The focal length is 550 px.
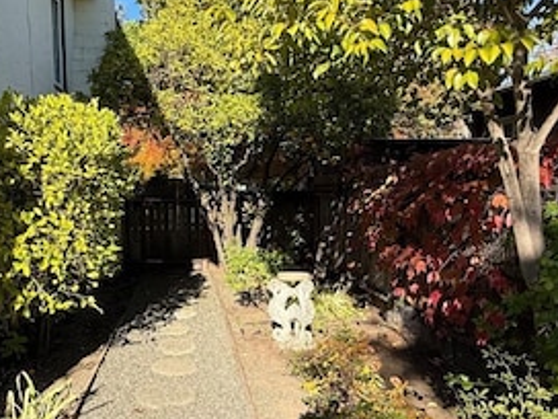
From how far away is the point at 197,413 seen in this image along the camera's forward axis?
15.3 feet

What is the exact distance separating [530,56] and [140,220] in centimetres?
967

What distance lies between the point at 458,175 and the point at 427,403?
204 centimetres

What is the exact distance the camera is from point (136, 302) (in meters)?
8.88

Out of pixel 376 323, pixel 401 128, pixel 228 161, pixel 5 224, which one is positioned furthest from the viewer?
pixel 401 128

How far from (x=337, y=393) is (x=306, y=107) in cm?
406

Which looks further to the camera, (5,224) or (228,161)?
(228,161)

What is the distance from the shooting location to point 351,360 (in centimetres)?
505

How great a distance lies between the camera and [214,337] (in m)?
6.91

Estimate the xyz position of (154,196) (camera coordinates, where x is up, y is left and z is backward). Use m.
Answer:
(0.29, 2.91, -12.37)

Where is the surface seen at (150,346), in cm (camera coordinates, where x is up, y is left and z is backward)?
(-169, 161, -655)

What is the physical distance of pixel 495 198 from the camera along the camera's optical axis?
15.8 feet

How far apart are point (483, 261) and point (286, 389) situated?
203 cm

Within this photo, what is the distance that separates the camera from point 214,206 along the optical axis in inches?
410

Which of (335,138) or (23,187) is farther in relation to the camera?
(335,138)

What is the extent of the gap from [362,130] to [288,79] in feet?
4.90

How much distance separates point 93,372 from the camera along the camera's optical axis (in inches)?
215

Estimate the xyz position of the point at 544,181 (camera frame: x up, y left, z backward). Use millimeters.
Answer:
(181, -1894, -4632)

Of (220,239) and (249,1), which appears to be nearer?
(249,1)

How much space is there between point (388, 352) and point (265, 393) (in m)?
1.68

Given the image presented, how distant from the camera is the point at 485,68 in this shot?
351cm

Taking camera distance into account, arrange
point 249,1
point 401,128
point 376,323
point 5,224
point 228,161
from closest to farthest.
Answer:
point 249,1 → point 5,224 → point 376,323 → point 228,161 → point 401,128

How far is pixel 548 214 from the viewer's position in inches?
167
